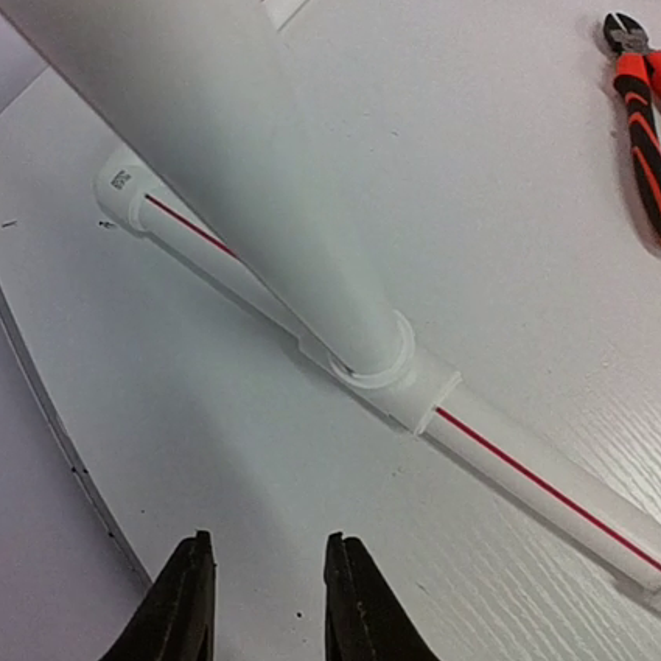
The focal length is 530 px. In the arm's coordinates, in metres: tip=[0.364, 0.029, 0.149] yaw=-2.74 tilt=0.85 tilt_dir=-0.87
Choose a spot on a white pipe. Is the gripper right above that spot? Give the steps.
White pipe: at (150, 17)
Going straight down, the gripper lands at: (379, 516)
Error right in the image ≈ 0.012 m (measured in the arm's xy plane; from this camera angle, the point appears left of the landing spot)
Error up in the image ≈ 0.059 m
Image right, in the arm's axes = (cos(yaw), sin(yaw)) = (cos(-2.74), sin(-2.74)) = (-0.920, -0.391)
Image up, in the arm's axes = (-sin(yaw), cos(yaw)) = (0.391, -0.920)
Move = error right × image right + error up × image up = 0.012 × (-0.920, -0.391) + 0.059 × (0.391, -0.920) = (0.012, -0.059) m
Goal = tip + move = (0.364, 0.029) + (0.012, -0.059) = (0.376, -0.030) m
Length of the move = √(0.012² + (-0.059)²) = 0.060 m
Lined up (within 0.02 m)? 0.060 ≥ 0.02, so no
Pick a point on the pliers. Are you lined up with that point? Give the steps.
Pliers: at (647, 72)
Going straight down, the gripper lands at: (379, 516)
Error right in the image ≈ 0.179 m
Error up in the image ≈ 0.215 m
Image right, in the arm's axes = (cos(yaw), sin(yaw)) = (cos(-2.74), sin(-2.74)) = (-0.920, -0.391)
Image up, in the arm's axes = (-sin(yaw), cos(yaw)) = (0.391, -0.920)
Move = error right × image right + error up × image up = 0.179 × (-0.920, -0.391) + 0.215 × (0.391, -0.920) = (-0.081, -0.268) m
Goal = tip + move = (0.364, 0.029) + (-0.081, -0.268) = (0.283, -0.239) m
Length of the move = √((-0.081)² + (-0.268)²) = 0.280 m
Lined up (within 0.02 m)? 0.280 ≥ 0.02, so no
